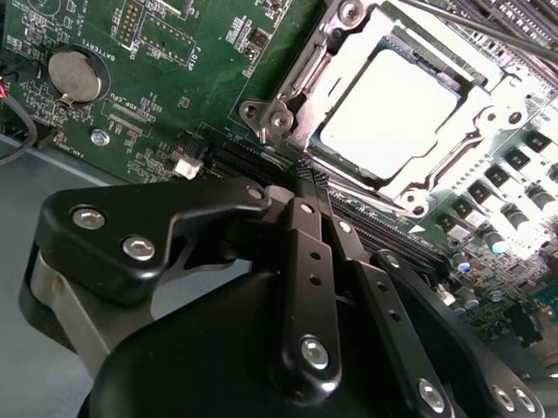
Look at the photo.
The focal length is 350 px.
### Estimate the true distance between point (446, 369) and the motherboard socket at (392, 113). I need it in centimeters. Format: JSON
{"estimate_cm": 9.2}

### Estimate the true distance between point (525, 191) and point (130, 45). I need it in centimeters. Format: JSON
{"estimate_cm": 18.4}

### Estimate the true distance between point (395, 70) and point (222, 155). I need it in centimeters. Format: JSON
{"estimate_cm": 7.5}

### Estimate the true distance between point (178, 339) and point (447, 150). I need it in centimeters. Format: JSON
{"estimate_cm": 13.2}

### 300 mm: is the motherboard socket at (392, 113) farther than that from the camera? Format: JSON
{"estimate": false}

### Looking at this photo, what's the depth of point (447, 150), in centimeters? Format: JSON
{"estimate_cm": 14.5}

